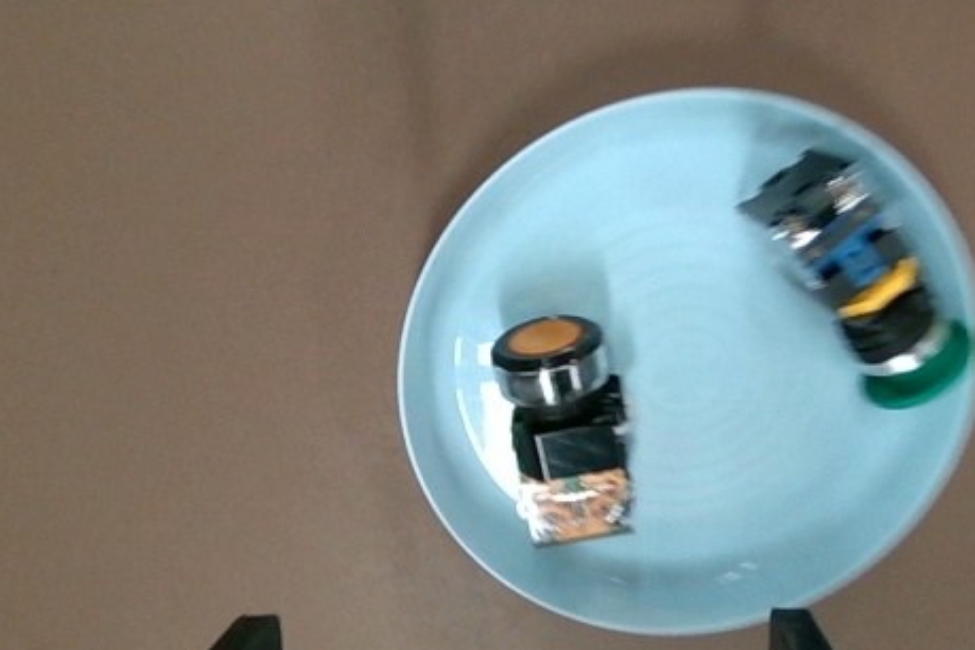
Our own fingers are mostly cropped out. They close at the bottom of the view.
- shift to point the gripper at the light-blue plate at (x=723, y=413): Right by 0.059 m, then up by 0.018 m.
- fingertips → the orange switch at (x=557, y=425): 0.092 m.
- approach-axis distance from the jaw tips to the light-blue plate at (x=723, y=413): 0.124 m.
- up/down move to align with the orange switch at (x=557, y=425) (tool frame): Up by 0.022 m.
